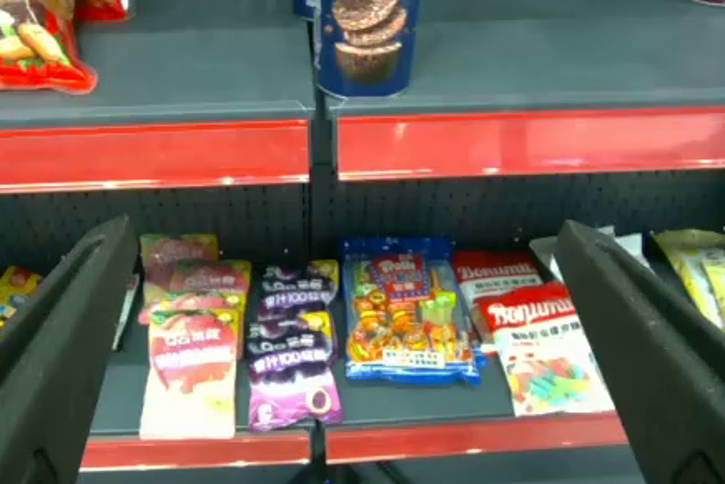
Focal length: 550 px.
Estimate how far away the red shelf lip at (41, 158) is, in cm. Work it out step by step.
Real size ≈ 4.0 cm
Endpoints: (41, 129), (43, 190)
Size in the image = √((43 − 41)² + (190 − 129)²) = 61 px
Distance = focal length × real size ÷ size in the image = 550 × 4.0 ÷ 61 = 36.1 cm
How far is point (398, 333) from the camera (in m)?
0.683
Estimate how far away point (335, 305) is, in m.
0.744
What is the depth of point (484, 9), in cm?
46.6
